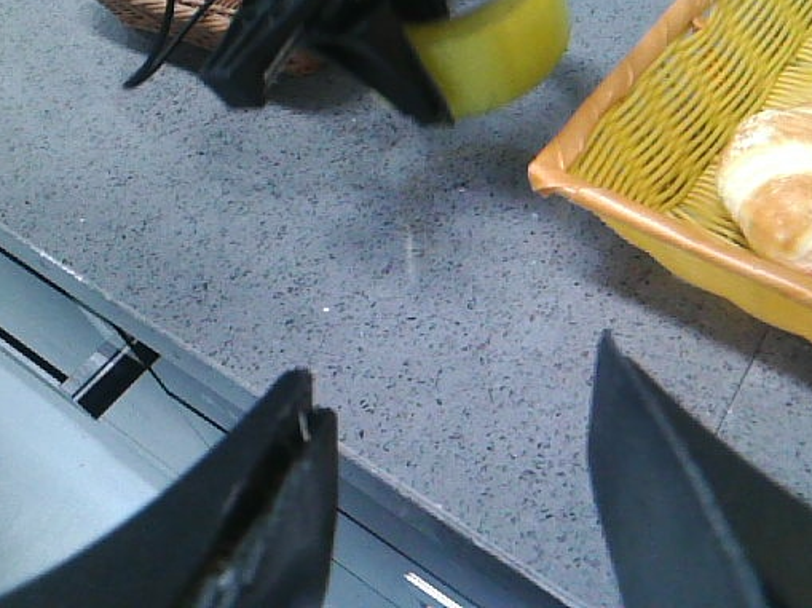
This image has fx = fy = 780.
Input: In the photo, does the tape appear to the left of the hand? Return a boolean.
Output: False
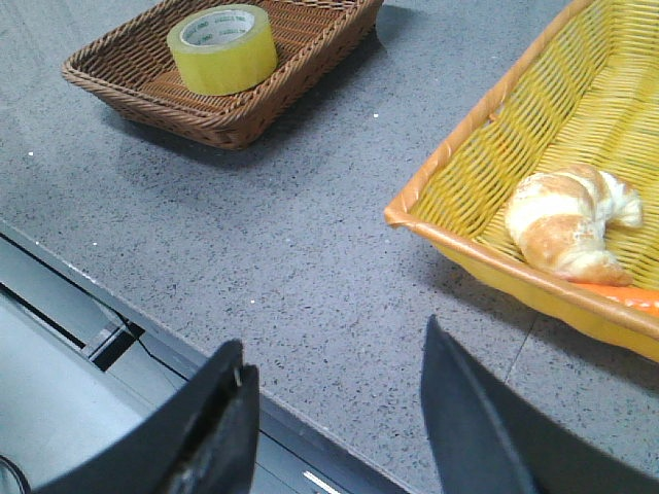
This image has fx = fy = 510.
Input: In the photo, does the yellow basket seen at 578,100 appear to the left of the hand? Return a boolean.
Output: False
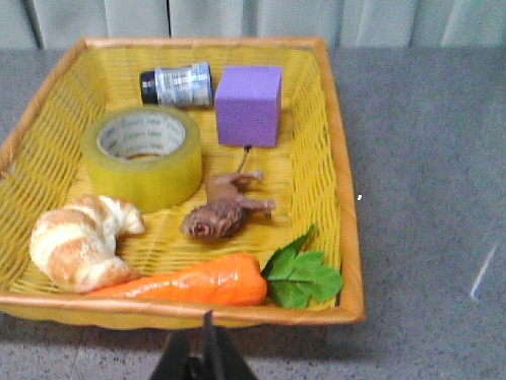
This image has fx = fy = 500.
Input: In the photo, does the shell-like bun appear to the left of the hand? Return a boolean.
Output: True
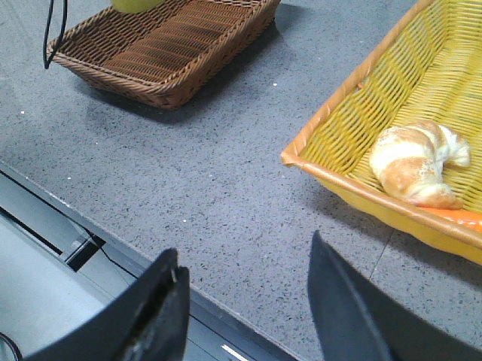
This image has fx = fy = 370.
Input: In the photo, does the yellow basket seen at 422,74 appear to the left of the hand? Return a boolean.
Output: False
